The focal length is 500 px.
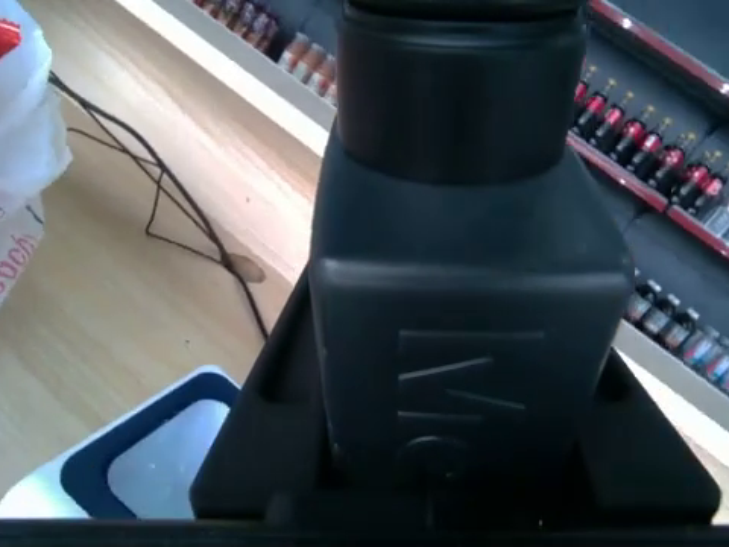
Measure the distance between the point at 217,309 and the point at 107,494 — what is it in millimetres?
250

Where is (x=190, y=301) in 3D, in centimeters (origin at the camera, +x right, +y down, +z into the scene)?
(-14.7, 2.4, 42.6)

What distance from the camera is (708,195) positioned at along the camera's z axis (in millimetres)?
1784

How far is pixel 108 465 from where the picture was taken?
20.4cm

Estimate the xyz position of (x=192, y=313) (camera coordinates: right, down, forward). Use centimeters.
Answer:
(-14.1, 3.3, 41.3)

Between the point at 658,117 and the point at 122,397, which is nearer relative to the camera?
the point at 122,397

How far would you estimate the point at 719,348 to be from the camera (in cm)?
183.8

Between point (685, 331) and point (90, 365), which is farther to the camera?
point (685, 331)

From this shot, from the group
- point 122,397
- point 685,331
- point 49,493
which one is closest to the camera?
point 49,493

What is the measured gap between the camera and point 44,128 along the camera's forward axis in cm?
31.3

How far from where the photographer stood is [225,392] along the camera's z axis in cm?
26.1

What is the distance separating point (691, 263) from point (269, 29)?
1.985 meters

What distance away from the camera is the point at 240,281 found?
0.496 meters

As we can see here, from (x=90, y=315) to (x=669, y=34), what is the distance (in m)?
2.415

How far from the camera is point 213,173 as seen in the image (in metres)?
0.554

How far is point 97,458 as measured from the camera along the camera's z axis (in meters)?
0.204

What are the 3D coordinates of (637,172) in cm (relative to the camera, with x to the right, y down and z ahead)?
(106.7, -39.6, 187.9)

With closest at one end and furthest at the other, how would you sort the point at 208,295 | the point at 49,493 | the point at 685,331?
the point at 49,493
the point at 208,295
the point at 685,331

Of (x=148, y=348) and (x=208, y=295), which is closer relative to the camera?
(x=148, y=348)

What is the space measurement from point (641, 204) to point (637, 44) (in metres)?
0.626

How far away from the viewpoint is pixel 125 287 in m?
0.396

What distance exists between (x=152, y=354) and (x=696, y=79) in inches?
85.24

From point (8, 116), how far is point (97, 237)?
0.502ft
